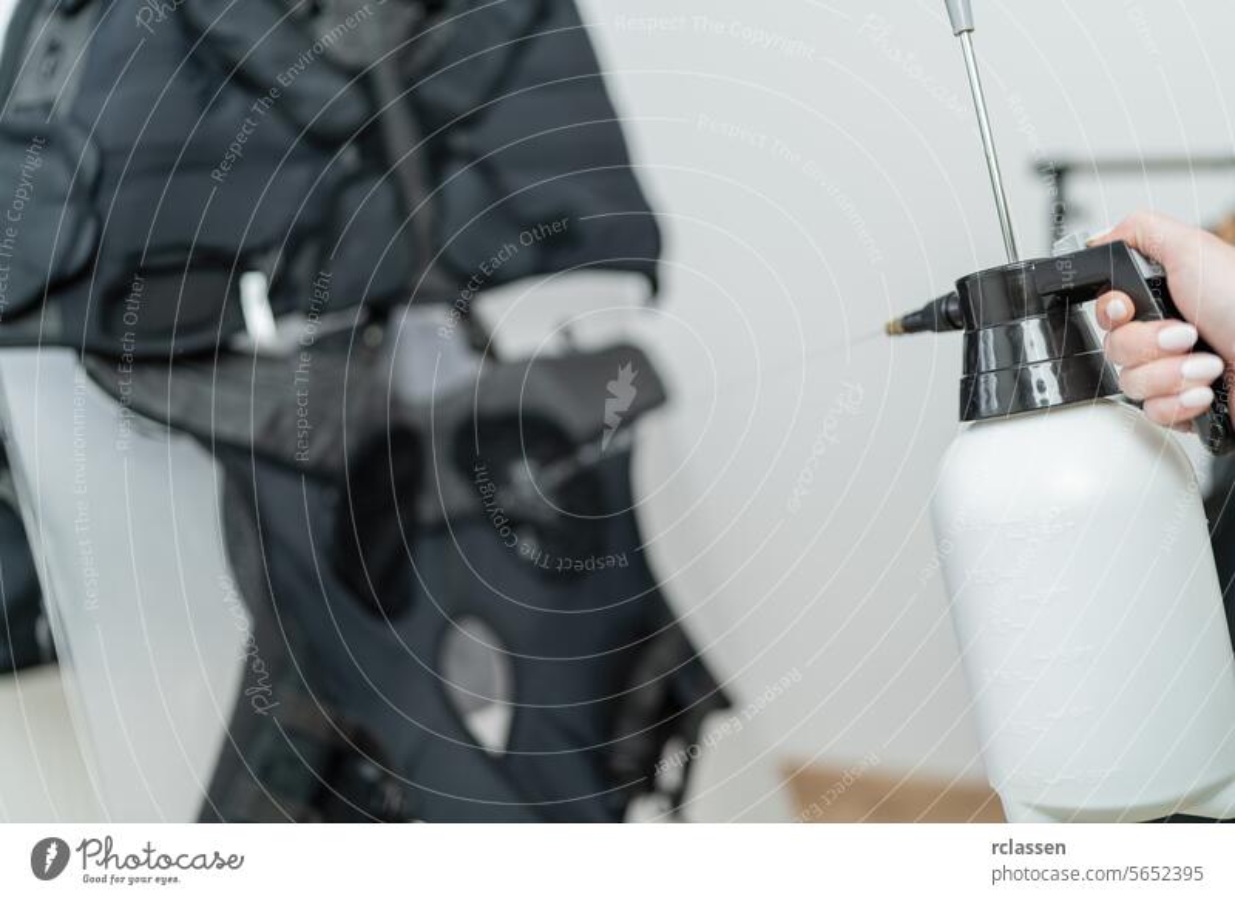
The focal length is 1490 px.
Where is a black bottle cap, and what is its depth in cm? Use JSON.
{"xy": [1027, 343], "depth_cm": 68.2}
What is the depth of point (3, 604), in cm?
86.3
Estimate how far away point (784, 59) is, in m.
1.02
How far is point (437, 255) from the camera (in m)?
0.94
